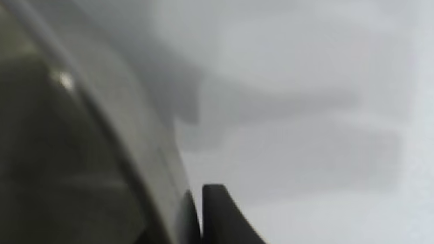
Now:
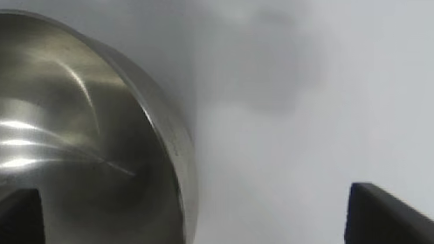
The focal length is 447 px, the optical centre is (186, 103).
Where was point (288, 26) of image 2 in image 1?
out of view
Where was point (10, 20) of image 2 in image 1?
out of view
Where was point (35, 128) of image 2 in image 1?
out of view
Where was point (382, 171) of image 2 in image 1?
[279, 77]
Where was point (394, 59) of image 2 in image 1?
out of view
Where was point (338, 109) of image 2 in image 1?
out of view
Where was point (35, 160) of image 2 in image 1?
out of view
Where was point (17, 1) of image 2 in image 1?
out of view
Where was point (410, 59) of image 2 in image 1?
out of view
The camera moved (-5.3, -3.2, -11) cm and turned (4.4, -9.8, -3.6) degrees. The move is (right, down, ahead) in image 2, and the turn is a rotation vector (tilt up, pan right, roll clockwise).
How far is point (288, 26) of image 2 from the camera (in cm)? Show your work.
Same point in image 1: out of view, so can't triangulate
Estimated depth ≈ 25.8 cm
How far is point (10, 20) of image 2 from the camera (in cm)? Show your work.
Same point in image 1: out of view, so can't triangulate
Estimated depth ≈ 22.2 cm
